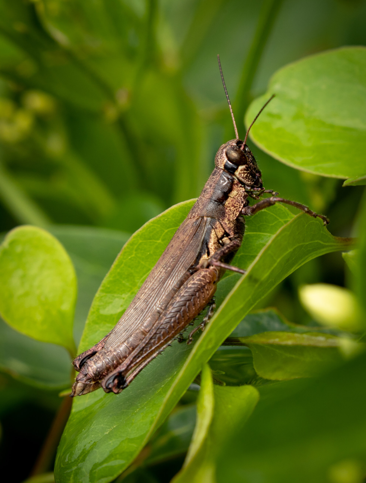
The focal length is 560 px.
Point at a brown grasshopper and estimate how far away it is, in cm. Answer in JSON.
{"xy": [182, 270], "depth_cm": 5.6}
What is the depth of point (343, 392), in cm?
2.9
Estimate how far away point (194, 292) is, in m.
0.052
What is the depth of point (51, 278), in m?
0.050
